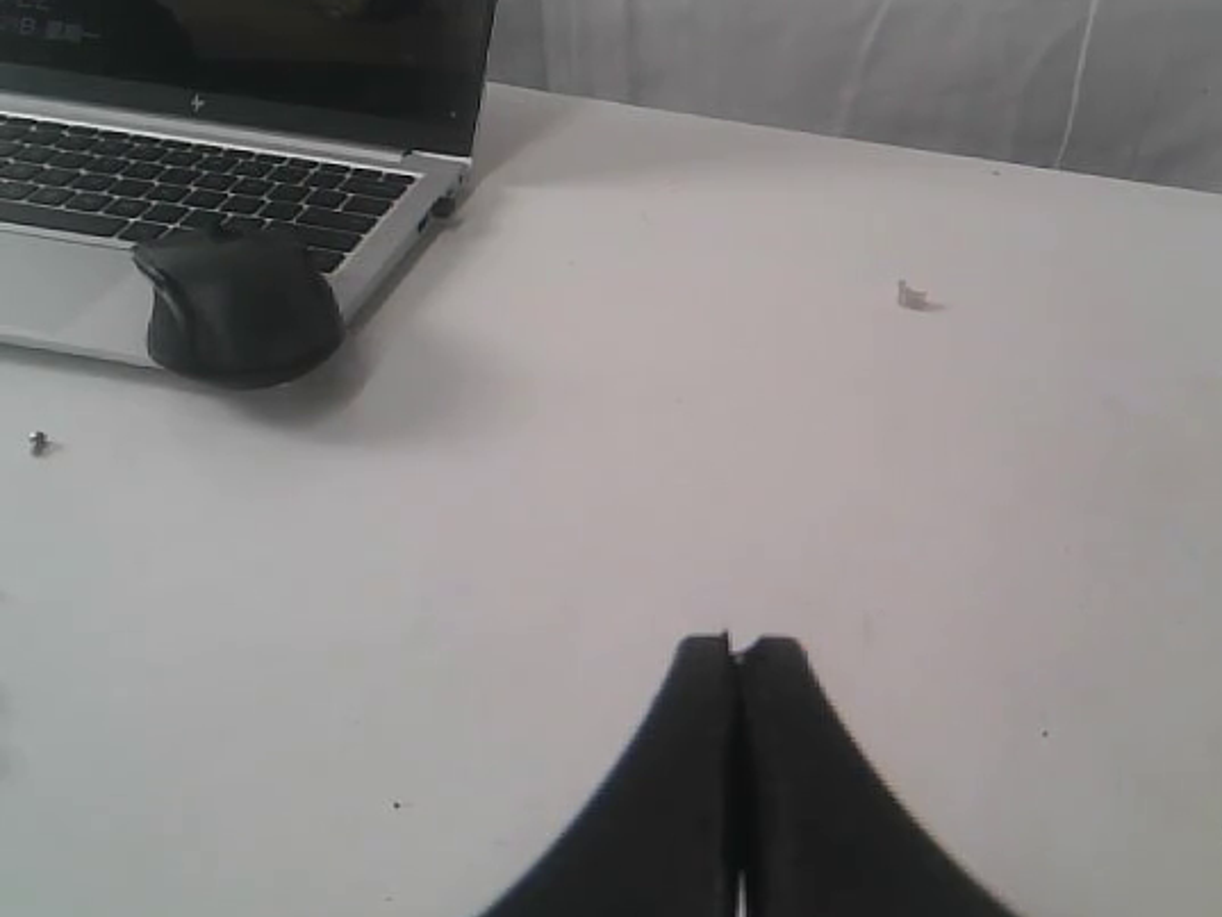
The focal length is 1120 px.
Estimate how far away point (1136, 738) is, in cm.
33.9
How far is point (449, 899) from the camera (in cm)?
27.8
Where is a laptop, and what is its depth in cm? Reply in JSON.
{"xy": [240, 76], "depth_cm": 57.7}
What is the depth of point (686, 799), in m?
0.084
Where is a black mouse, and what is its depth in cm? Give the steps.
Position in the image: (244, 315)
Edge pixels: (230, 232), (253, 388)
Apparent span = √((253 - 230)² + (388 - 232)²) = 158 px
Actual span ≈ 5.9 cm
Distance from the camera = focal length × actual span / apparent span = 1120 × 5.9 / 158 = 41.8 cm
